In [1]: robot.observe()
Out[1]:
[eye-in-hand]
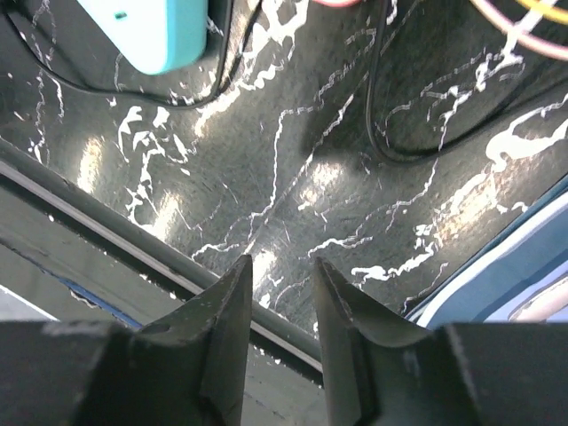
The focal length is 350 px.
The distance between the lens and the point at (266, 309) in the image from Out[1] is 26.6cm.
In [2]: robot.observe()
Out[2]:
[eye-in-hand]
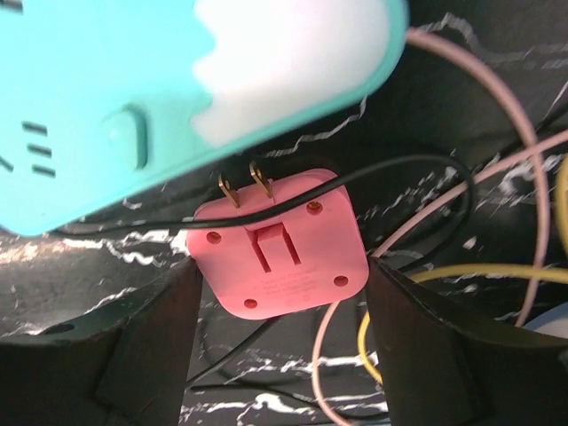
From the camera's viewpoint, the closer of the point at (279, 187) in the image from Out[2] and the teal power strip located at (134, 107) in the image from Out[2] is the teal power strip located at (134, 107) in the image from Out[2].
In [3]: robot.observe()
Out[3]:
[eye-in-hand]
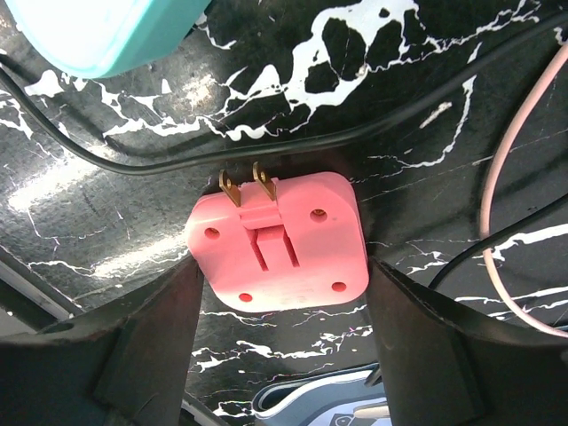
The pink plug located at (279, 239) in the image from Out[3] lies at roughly 12.6cm from the camera.
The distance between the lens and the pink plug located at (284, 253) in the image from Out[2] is 12.8cm.
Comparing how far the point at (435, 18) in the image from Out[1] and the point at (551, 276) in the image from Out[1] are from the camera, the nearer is the point at (435, 18) in the image from Out[1].
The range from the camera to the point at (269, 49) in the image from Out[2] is 7.0cm.
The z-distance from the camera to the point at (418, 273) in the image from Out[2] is 15.8cm.
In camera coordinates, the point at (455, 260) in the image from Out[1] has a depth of 20.0cm.
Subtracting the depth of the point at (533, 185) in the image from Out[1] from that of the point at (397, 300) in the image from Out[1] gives 5.5cm.
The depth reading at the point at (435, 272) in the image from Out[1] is 20.8cm.
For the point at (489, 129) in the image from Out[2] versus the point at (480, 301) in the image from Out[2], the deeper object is the point at (480, 301) in the image from Out[2].
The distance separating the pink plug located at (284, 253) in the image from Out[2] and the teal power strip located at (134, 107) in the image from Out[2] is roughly 7.0cm.
